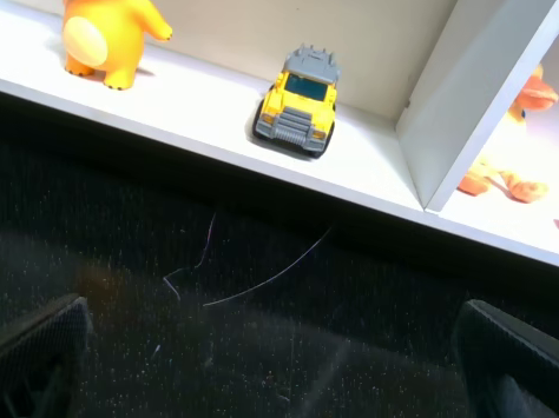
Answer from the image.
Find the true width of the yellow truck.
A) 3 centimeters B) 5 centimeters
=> B)
